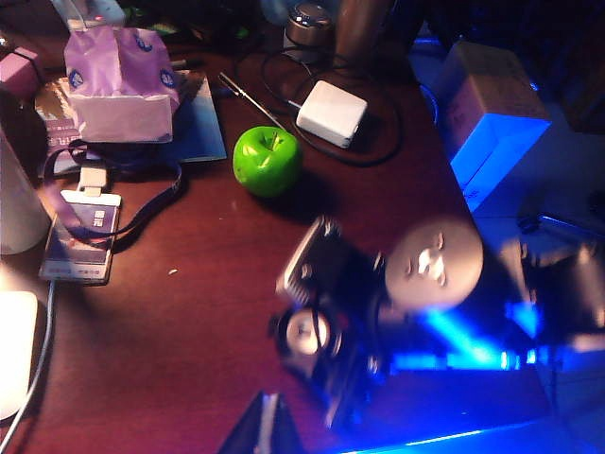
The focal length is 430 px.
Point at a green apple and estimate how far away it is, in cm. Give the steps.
Location: (267, 161)
Edge pixels: (267, 126), (267, 198)
Apparent span = 198 - 126 = 72 px
True span: about 8.2 cm
Depth = focal length * true span / apparent span = 430 * 8.2 / 72 = 49.0 cm
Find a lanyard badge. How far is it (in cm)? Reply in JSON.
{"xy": [80, 237], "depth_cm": 44.0}
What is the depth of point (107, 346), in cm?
39.9
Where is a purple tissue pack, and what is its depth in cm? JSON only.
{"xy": [118, 85], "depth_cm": 44.2}
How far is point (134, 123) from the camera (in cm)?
46.7
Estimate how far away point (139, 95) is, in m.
0.449
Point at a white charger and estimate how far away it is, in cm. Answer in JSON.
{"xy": [331, 113], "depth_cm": 57.6}
